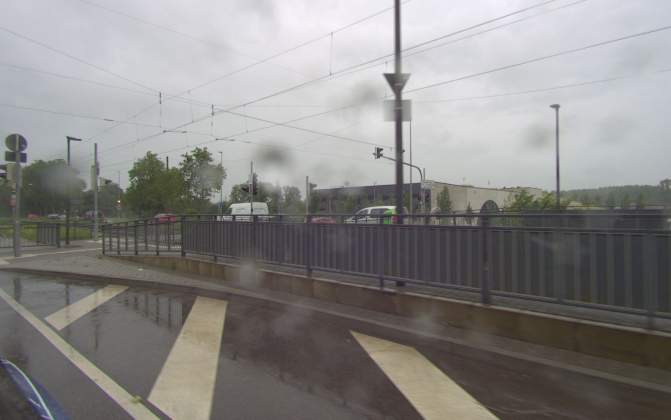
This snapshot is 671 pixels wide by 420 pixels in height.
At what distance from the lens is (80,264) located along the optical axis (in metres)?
10.4

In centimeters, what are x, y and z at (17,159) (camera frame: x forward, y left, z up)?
(1288, 1069, 164)

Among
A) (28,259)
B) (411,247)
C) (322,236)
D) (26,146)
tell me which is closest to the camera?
(411,247)

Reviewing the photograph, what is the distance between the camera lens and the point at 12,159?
508 inches

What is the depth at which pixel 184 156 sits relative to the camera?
58580 mm

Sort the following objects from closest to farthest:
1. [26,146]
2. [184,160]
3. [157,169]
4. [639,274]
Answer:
[639,274]
[26,146]
[184,160]
[157,169]

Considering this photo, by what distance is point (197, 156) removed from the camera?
58.9 meters

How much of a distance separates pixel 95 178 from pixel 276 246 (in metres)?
15.7

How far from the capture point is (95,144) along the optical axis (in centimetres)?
1823

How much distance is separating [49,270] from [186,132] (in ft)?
43.2

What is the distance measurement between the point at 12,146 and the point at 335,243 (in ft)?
43.7

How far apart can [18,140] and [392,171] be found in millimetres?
14227

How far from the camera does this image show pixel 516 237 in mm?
12593

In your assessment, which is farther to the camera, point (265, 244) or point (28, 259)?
point (28, 259)

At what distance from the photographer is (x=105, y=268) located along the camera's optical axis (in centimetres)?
961

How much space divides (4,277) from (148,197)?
231 feet

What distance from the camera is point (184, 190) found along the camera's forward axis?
2310 inches

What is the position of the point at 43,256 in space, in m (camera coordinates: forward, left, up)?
(12.78, 9.70, -1.51)

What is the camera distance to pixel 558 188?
1394 centimetres

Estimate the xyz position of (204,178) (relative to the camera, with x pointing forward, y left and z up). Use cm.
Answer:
(5812, 1987, 458)

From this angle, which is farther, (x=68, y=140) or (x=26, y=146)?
(x=68, y=140)

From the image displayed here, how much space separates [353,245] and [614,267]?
9.88ft

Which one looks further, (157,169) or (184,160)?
(157,169)
